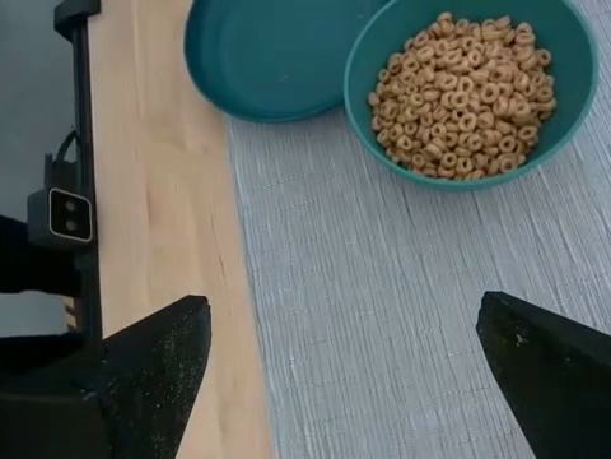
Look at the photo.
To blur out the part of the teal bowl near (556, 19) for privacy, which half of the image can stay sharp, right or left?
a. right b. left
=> b
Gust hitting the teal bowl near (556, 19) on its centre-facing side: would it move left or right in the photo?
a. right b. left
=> a
